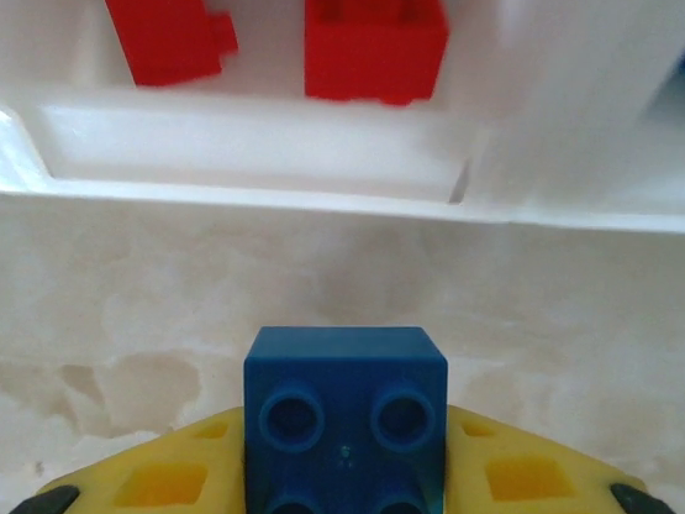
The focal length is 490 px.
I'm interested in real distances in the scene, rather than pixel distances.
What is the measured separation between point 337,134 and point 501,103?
0.04 m

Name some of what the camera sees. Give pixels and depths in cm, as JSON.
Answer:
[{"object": "blue lego", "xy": [346, 382], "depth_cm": 7.6}]

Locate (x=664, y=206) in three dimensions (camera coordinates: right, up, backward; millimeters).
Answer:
(75, 12, -113)

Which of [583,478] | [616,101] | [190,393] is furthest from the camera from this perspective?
[190,393]

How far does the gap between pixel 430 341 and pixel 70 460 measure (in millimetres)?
118

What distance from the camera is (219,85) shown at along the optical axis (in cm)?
13.4

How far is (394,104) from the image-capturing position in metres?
0.12

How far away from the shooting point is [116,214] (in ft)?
0.45

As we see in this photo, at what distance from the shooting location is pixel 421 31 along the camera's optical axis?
105mm

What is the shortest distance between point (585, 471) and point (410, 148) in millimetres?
65

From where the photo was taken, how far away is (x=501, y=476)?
0.233ft

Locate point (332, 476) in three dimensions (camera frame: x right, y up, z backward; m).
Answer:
(-0.002, -0.035, -0.077)

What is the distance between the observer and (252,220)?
141mm

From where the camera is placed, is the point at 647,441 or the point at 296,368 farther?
the point at 647,441

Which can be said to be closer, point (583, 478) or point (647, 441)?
point (583, 478)

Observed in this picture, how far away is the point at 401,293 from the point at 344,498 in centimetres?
7.6

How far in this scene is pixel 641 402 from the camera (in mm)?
155

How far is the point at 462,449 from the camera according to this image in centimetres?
7.4
